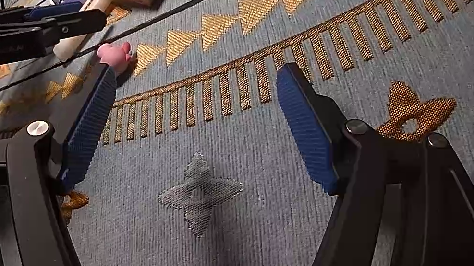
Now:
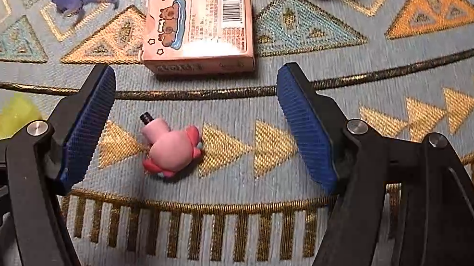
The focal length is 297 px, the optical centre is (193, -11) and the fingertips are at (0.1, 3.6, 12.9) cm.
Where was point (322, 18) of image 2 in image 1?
out of view
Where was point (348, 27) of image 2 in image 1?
out of view
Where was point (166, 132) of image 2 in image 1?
[109, 49]
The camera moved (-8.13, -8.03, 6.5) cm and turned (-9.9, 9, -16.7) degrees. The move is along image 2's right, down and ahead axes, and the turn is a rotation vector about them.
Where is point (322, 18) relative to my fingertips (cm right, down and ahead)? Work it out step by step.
Match in image 1: out of view, so can't triangulate
Depth ≈ 15.6 cm
Right of the camera ≈ 7.3 cm
Down from the camera ≈ 1.7 cm
Offset = (right, down, depth) - fingertips = (7.3, 1.7, 15.6) - (0.1, 3.6, 12.9) = (7.2, -1.9, 2.7) cm
Is that point where the fingertips would close? no
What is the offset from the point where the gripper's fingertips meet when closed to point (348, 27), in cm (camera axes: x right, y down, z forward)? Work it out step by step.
Match in image 1: out of view, so can't triangulate
Depth ≈ 14.9 cm
Right of the camera ≈ 8.6 cm
Down from the camera ≈ 2.1 cm
Offset = (right, down, depth) - fingertips = (8.6, 2.1, 14.9) - (0.1, 3.6, 12.9) = (8.5, -1.5, 2.0) cm
Is that point where the fingertips would close? no
